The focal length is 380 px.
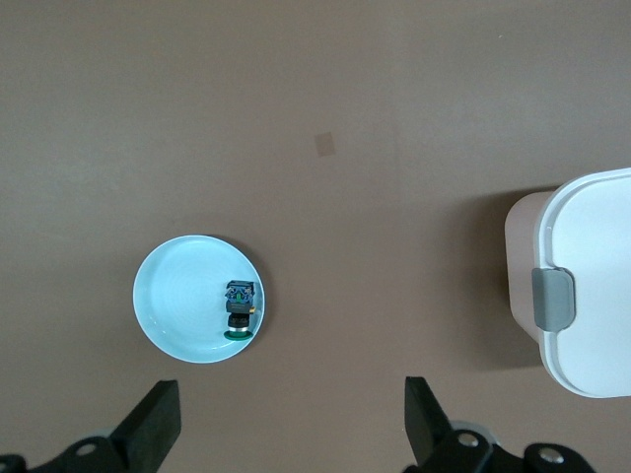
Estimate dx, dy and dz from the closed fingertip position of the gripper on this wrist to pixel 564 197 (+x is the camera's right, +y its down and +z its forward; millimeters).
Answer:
(249, -104, 204)

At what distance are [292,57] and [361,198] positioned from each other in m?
0.207

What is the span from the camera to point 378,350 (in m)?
0.556

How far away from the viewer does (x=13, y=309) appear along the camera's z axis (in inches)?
22.02

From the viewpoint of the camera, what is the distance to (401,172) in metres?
0.518

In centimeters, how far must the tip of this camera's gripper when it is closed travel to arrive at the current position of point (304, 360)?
41.2

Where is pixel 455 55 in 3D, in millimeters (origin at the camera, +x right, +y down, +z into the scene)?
(179, -242, 495)

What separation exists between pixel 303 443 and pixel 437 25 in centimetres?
62.2

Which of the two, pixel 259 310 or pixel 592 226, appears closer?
pixel 592 226

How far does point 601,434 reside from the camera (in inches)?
22.25

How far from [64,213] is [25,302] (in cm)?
14.9

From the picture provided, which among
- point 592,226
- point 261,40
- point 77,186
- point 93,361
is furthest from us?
point 93,361

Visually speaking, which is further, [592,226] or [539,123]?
[539,123]

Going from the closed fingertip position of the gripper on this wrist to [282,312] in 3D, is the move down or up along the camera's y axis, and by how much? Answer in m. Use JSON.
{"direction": "down", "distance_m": 0.042}

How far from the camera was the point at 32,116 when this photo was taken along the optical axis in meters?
0.519

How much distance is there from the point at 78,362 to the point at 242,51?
0.509m

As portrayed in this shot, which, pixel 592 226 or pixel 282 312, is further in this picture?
pixel 282 312

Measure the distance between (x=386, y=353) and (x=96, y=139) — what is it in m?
0.507

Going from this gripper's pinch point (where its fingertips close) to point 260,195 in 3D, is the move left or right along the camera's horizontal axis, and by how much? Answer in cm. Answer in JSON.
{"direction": "left", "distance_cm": 6.9}

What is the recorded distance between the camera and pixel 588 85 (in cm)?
49.6

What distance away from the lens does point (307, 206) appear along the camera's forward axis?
52.8 cm

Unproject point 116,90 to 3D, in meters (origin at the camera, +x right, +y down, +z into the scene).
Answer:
(-0.272, -0.203, 0.511)

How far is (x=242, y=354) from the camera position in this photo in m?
0.561

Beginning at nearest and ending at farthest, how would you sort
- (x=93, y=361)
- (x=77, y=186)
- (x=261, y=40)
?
1. (x=261, y=40)
2. (x=77, y=186)
3. (x=93, y=361)

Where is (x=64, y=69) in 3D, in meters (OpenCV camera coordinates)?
(-0.341, -0.230, 0.509)

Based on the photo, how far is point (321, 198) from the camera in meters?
0.526

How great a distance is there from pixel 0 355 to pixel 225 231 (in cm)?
39.5
